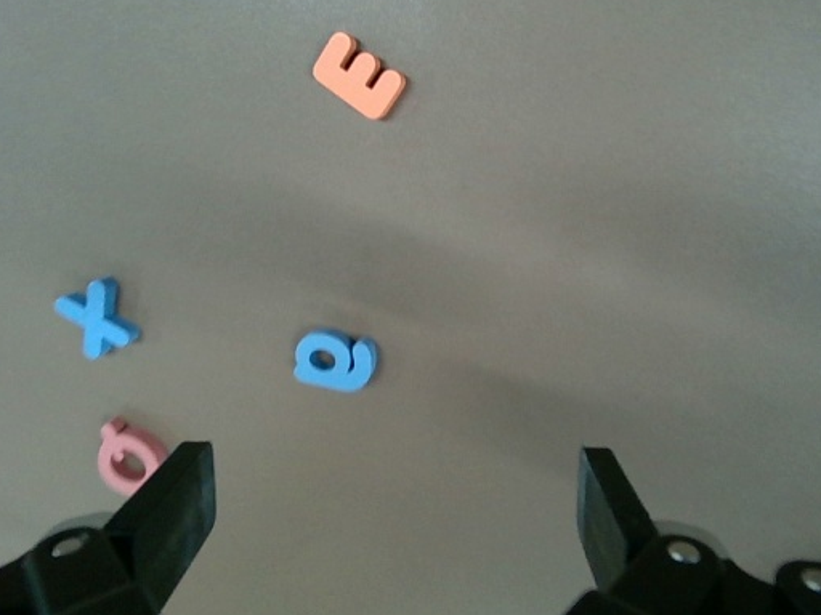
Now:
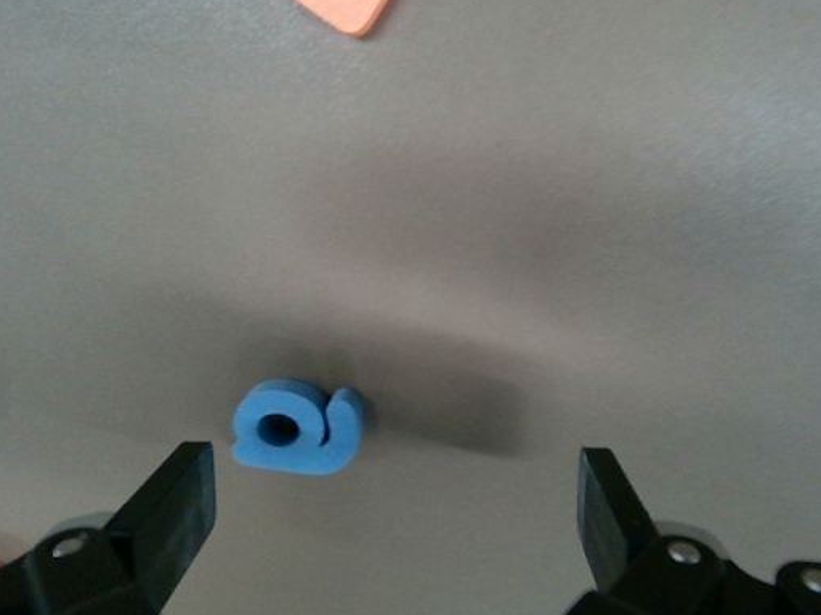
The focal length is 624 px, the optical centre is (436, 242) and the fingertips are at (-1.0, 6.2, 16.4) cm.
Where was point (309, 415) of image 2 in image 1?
[342, 352]
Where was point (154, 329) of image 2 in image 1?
[250, 291]
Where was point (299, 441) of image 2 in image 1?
[335, 368]
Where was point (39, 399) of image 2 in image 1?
[181, 331]
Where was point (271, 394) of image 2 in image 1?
[319, 337]
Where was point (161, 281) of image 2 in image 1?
[255, 262]
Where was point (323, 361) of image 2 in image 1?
[352, 318]
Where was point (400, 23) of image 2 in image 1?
[404, 111]
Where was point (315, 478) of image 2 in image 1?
[344, 393]
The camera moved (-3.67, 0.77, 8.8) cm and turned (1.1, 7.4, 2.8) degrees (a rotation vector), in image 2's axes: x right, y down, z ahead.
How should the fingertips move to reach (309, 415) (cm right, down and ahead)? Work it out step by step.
Same point in image 1: (342, 352)
Lens distortion: small
Corrected for the turn = (342, 352) rotated by (-1.1, -7.4, -2.8) degrees = (263, 374)
Shift in x = 263 - 309 = -46 px
Pixels from centre = 263 - 436 = -173 px
Depth = (focal length × move right - pixels from centre × move ahead) / shift = (624 × (-3.67) - (-173) × 8.8) / (-46) = (-2290.08 - (-1522.4)) / (-46) = -767.68 / (-46) = 16.7 cm
Right of the camera = (x - centre x) × depth / focal length = (309 - 436) × 16.7 / 624 = -3.4 cm
Down from the camera = (y - centre y) × depth / focal length = (415 - 242) × 16.7 / 624 = 4.6 cm
From the fingertips = (right, down, depth) - fingertips = (-3.4, 4.6, 16.7) - (-1.0, 6.2, 16.4) = (-2.4, -1.6, 0.3) cm
Between the fingers? maybe
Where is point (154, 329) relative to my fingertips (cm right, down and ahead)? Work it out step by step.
Same point in image 1: (250, 291)
Lens distortion: small, but the point shifts too little to triangulate reliably
Estimated depth ≈ 16.7 cm
Right of the camera = (x - centre x) × depth / focal length = (154 - 436) × 16.7 / 624 = -7.5 cm
Down from the camera = (y - centre y) × depth / focal length = (329 - 242) × 16.7 / 624 = 2.3 cm
From the fingertips = (right, down, depth) - fingertips = (-7.5, 2.3, 16.7) - (-1.0, 6.2, 16.4) = (-6.5, -3.9, 0.3) cm
Between the fingers? no
